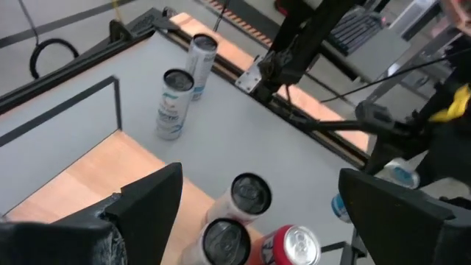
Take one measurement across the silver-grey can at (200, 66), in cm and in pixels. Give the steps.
Actual span: about 5.4 cm
Edge pixels: (186, 62), (210, 70)
Apparent span = sqrt((210 - 186)^2 + (70 - 62)^2) = 25 px
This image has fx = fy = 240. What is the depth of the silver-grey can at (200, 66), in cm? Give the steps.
Distance from the camera = focal length * actual span / apparent span = 240 * 5.4 / 25 = 51.8 cm
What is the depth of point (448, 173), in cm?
29.1
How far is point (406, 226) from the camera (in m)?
0.068
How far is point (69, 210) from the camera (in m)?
0.338
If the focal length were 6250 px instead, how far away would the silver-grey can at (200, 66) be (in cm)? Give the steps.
Distance from the camera = focal length * actual span / apparent span = 6250 * 5.4 / 25 = 1350.0 cm
